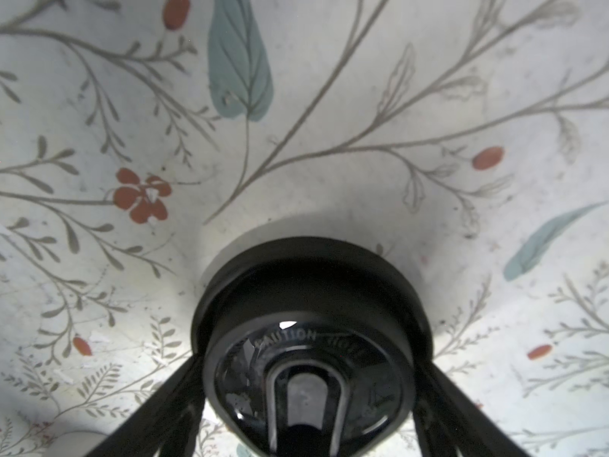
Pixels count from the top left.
How far off is the black lid at pixel (309, 301) from whoever took this picture? Report lengths in cm.
Close to 7 cm.
What's the range from the camera to point (188, 92)? Report lengths in cm.
Somewhere near 7 cm.
How far away from the viewer does point (180, 349) sit? Report lengths in cm.
Its depth is about 11 cm.
What's the distance from my viewpoint to point (19, 317)? Report lengths in cm.
It's about 11 cm away.
Which is at less depth: point (490, 424) or point (473, 370)?
Point (490, 424) is in front.
distance from camera to point (101, 310)? Report lengths in cm.
The depth is 11 cm.
Along the viewing direction, how far away is point (427, 234)? Report lengths in cm.
It's 8 cm away.
